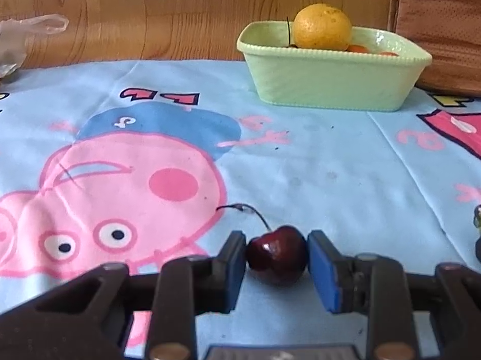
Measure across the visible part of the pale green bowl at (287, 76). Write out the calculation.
Real span ~ 15.2 cm
Edges: (245, 60), (420, 73)
Apparent span = sqrt((420 - 245)**2 + (73 - 60)**2) = 175 px
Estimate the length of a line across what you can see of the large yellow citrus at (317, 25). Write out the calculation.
Real span ~ 6.7 cm
Edges: (291, 24), (351, 28)
Apparent span = sqrt((351 - 291)**2 + (28 - 24)**2) = 60 px
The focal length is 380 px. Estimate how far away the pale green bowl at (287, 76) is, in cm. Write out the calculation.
Distance from the camera = focal length * real span / apparent span = 380 * 15.2 / 175 = 33.0 cm
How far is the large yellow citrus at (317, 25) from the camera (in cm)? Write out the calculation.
Distance from the camera = focal length * real span / apparent span = 380 * 6.7 / 60 = 42.4 cm
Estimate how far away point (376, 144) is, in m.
0.28
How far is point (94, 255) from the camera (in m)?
0.17
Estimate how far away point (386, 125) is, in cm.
30.8
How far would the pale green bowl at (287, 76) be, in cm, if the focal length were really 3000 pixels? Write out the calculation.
Distance from the camera = focal length * real span / apparent span = 3000 * 15.2 / 175 = 260.6 cm
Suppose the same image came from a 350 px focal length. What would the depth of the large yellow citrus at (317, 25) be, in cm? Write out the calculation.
Distance from the camera = focal length * real span / apparent span = 350 * 6.7 / 60 = 39.1 cm
